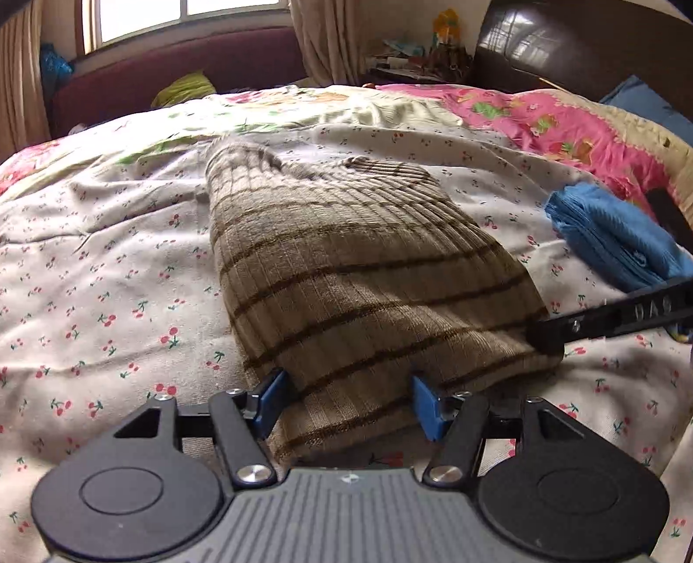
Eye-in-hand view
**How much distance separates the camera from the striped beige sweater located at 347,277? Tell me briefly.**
0.164 meters or so.

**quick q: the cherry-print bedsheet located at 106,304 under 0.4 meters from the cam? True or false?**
true

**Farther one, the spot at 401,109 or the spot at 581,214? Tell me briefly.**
The spot at 401,109 lies farther out.

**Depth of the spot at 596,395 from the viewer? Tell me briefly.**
Depth: 0.146 meters.

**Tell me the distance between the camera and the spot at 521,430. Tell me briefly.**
The camera is 0.071 meters from the spot at 521,430.

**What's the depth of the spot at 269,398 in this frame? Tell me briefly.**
The depth is 0.111 meters.

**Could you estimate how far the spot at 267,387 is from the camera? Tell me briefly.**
Estimated at 0.115 meters.

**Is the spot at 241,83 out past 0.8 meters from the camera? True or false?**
true

